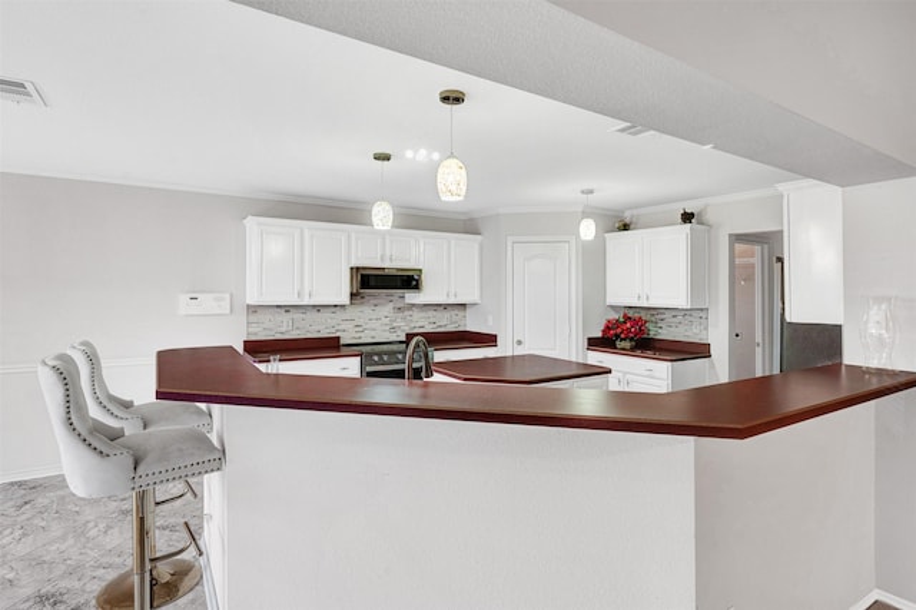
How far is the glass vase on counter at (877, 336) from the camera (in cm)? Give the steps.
Opposite edges: (877, 296), (877, 367)
True size ≈ 32.0 cm
Size in the image = 367 - 296 = 71 px
Focal length ≈ 480 px
Distance from the camera = focal length * true size / size in the image = 480 * 32.0 / 71 = 216.3 cm
